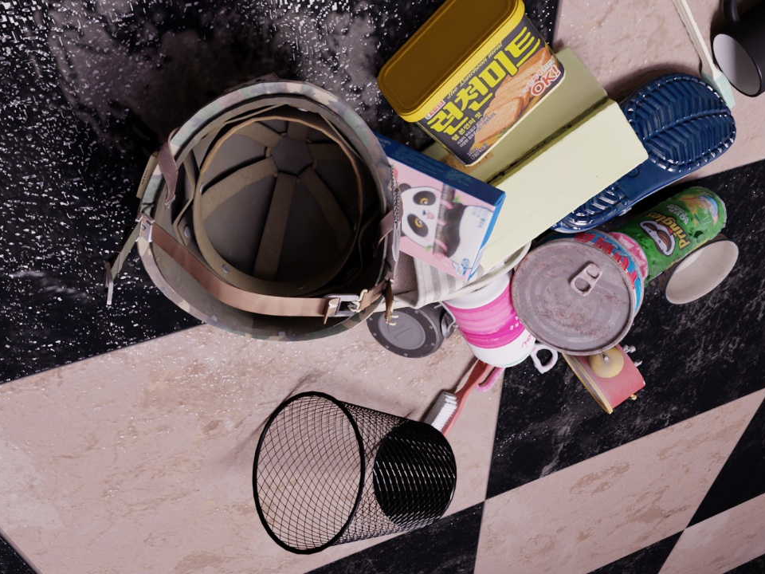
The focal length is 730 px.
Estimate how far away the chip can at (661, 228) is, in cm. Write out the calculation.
Edge pixels: (632, 255), (719, 197)
Real size parallel to the image plane: about 12.1 cm
Apparent size = sqrt((719 - 632)^2 + (255 - 197)^2) = 105 px
Depth = focal length * real size / apparent size = 730 * 12.1 / 105 = 84.1 cm
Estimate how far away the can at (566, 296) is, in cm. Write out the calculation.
Edge pixels: (511, 295), (636, 295)
Real size parallel to the image plane: about 13.1 cm
Apparent size = 636 - 511 = 125 px
Depth = focal length * real size / apparent size = 730 * 13.1 / 125 = 76.5 cm
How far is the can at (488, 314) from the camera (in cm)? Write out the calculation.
Edge pixels: (477, 291), (512, 366)
Real size parallel to the image plane: about 9.7 cm
Apparent size = sqrt((512 - 477)^2 + (366 - 291)^2) = 83 px
Depth = focal length * real size / apparent size = 730 * 9.7 / 83 = 85.3 cm
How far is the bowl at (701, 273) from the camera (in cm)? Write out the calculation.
Edge pixels: (664, 295), (738, 248)
Real size parallel to the image plane: about 11.8 cm
Apparent size = sqrt((738 - 664)^2 + (295 - 248)^2) = 88 px
Depth = focal length * real size / apparent size = 730 * 11.8 / 88 = 97.9 cm
